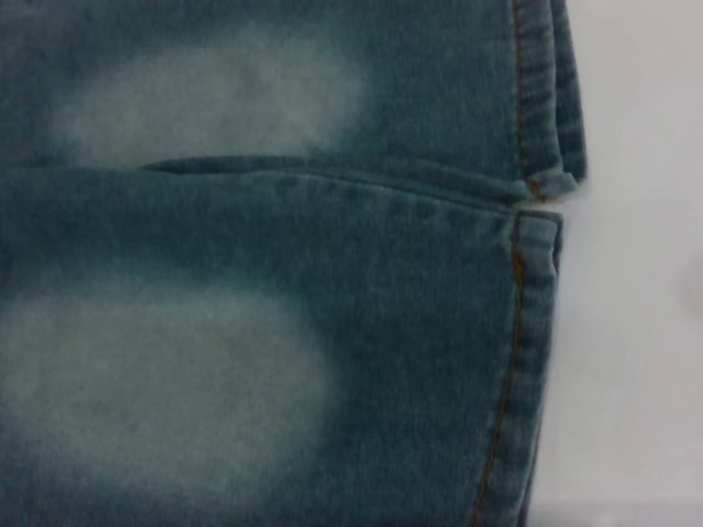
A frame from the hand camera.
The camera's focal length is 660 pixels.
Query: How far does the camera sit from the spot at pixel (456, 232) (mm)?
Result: about 271 millimetres
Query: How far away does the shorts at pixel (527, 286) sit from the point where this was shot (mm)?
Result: about 263 millimetres
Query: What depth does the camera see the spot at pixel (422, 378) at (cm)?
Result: about 26.2 centimetres
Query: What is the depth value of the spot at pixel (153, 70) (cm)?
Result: about 35.8 centimetres
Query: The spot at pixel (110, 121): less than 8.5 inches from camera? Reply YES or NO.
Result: NO
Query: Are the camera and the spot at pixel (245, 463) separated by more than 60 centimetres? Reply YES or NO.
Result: NO
